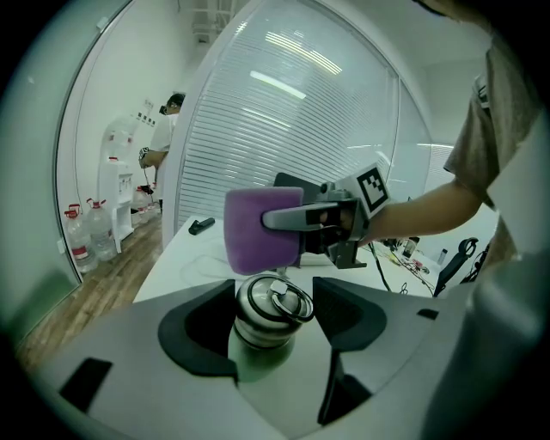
what depth is the cloth at (260,229) at
Use cm.

Roughly 17.7cm

What's the distance between the bottle at (263,314) and the cloth at (260,229) (cm)?

Roughly 11.5cm

If I'm looking through this camera, how far away is the bottle at (263,314) (cm)?

Roughly 7.1cm

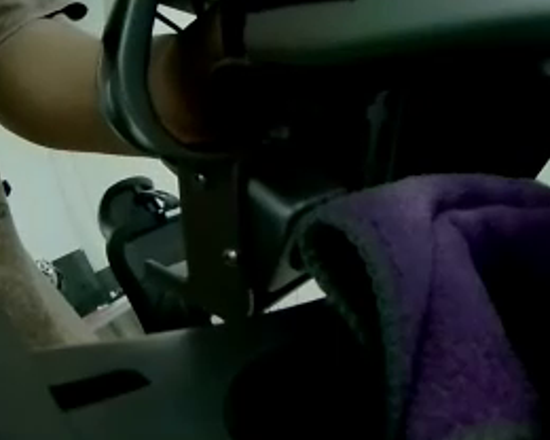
what depth is the spot at pixel (240,288) at
Use cm.

Roughly 12.7cm

What's the distance between the spot at pixel (280,218) and the spot at pixel (229,261) (cm)?

Roughly 2.9cm

If I'm looking through this camera, how far away is the spot at pixel (292,254) (cm)?

Roughly 11.7cm

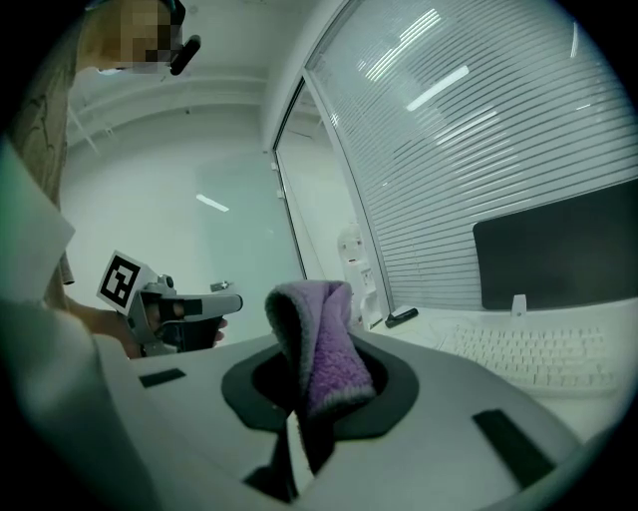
what depth is the spot at pixel (430,211) at
Use cm.

Roughly 42.8cm

What's the distance between the spot at pixel (374,122) and the spot at pixel (309,118) (cm)?

Roughly 276.0cm

If I'm looking through this camera, how far away is the spot at pixel (343,262) (cm)?

Roughly 208.4cm

